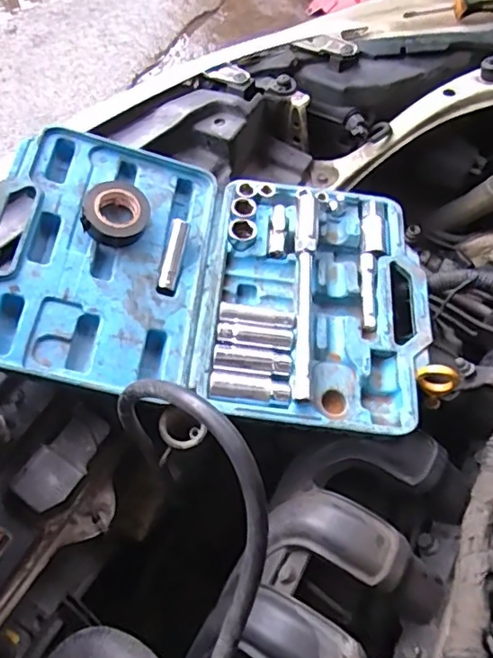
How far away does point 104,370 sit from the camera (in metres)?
0.455

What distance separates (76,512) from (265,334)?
0.698 ft

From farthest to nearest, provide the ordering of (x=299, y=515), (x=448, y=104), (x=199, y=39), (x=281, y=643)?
(x=199, y=39), (x=448, y=104), (x=299, y=515), (x=281, y=643)

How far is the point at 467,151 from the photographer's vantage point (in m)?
0.700

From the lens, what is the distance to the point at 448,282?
21.21 inches

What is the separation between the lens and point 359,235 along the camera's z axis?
1.829 feet

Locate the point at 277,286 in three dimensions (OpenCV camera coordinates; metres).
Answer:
(0.028, -0.040, 0.528)

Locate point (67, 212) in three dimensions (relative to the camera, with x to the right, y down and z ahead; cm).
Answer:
(-16.1, -10.4, 49.5)

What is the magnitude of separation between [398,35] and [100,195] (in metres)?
0.377

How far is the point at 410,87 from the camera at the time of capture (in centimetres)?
61.6

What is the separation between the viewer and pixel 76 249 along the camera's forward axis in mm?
480

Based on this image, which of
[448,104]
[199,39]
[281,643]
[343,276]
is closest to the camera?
[281,643]

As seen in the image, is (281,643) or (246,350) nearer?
(281,643)

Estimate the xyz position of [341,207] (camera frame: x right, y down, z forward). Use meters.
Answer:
(0.093, -0.121, 0.567)

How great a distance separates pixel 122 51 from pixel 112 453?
1606 mm

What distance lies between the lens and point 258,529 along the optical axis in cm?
33.5

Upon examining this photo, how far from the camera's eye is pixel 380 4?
65.6 cm

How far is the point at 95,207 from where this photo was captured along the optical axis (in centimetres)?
48.5

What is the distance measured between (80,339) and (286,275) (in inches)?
7.72

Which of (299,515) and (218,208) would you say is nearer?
(299,515)

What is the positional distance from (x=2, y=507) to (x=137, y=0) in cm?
189.7

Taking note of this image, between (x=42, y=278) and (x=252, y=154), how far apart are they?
0.972ft
